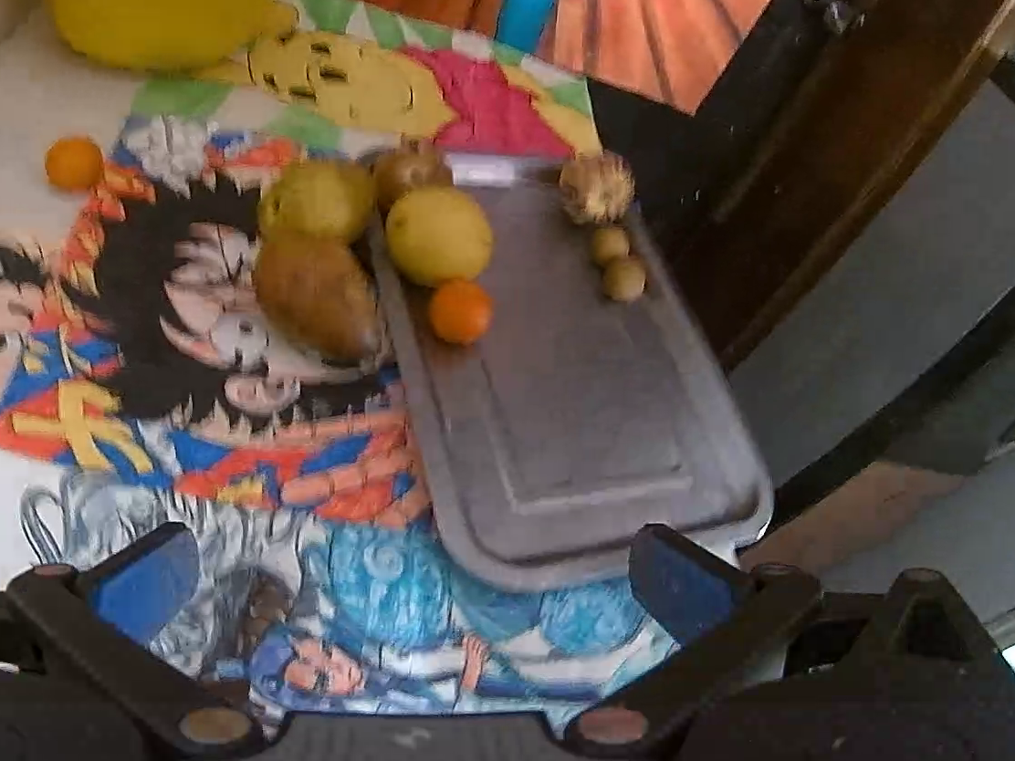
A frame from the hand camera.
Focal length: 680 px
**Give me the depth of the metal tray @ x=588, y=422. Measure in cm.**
It's roughly 36.5cm from the lens.

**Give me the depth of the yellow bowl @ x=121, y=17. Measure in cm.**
It's roughly 37.7cm from the lens.

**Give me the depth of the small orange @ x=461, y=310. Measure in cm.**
It's roughly 35.8cm from the lens.

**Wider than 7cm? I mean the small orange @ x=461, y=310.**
No

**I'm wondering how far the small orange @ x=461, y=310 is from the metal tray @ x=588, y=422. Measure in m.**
approx 0.094m

